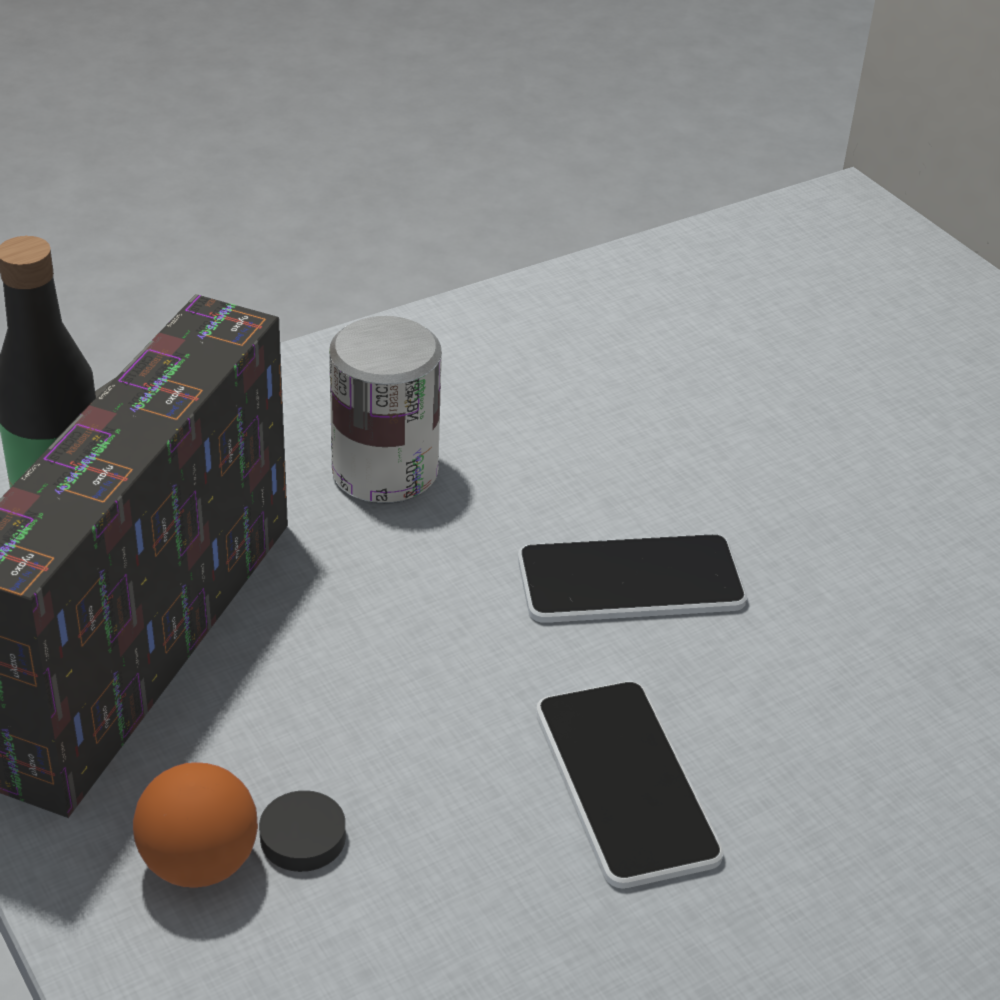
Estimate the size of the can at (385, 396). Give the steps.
Actual span: about 12.6 cm
Edges: (385, 316), (385, 503)
Span in pixels = 503 - 316 = 187 px
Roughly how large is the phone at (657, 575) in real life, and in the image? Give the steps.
Actual span: about 14.3 cm
Edges: (523, 584), (738, 571)
Span in pixels = sqrt((738 - 523)^2 + (584 - 571)^2) = 215 px
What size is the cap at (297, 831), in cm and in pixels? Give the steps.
Actual span: about 4.8 cm
Edges: (259, 831), (345, 831)
Span in pixels = 345 - 259 = 86 px
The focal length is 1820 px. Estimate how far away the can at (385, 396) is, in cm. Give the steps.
Distance = focal length * actual span / span in pixels = 1820 * 12.6 / 187 = 122.6 cm
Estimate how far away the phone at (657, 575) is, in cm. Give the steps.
Distance = focal length * actual span / span in pixels = 1820 * 14.3 / 215 = 121.1 cm
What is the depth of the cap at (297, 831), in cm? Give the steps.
Distance = focal length * actual span / span in pixels = 1820 * 4.8 / 86 = 101.6 cm
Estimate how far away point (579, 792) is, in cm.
104.5
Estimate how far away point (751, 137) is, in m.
3.168
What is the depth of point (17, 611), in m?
0.922
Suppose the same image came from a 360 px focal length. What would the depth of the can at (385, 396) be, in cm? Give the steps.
Distance = focal length * actual span / span in pixels = 360 * 12.6 / 187 = 24.3 cm
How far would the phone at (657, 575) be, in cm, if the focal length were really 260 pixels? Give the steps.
Distance = focal length * actual span / span in pixels = 260 * 14.3 / 215 = 17.3 cm
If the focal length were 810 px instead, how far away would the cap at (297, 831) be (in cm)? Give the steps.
Distance = focal length * actual span / span in pixels = 810 * 4.8 / 86 = 45.2 cm
